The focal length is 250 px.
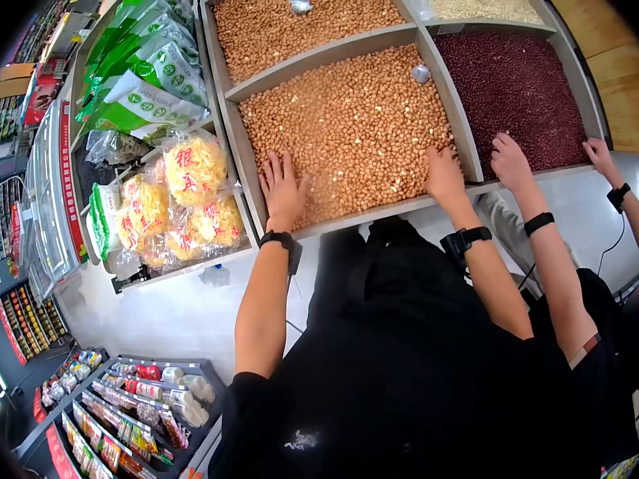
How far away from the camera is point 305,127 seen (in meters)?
0.55

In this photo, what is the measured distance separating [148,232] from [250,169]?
0.31 m

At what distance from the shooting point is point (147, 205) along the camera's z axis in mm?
488

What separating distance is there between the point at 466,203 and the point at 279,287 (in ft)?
1.16

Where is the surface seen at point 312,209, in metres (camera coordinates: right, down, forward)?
(-0.016, -0.071, 0.586)

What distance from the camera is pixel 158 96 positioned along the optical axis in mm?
363

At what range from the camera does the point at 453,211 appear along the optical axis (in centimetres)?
37.3

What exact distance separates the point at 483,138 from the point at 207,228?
2.346ft

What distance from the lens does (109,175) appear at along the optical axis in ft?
2.50

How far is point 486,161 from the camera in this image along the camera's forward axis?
0.49 meters

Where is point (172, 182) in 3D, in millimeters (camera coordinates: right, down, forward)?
(-307, -122, 438)

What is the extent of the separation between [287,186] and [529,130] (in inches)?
26.06

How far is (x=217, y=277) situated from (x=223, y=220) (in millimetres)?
532

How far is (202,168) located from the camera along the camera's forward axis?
43.5cm

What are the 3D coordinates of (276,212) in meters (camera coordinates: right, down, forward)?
(-0.089, -0.056, 0.502)

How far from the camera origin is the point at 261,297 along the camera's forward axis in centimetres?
34.1

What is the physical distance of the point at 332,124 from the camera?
0.54m
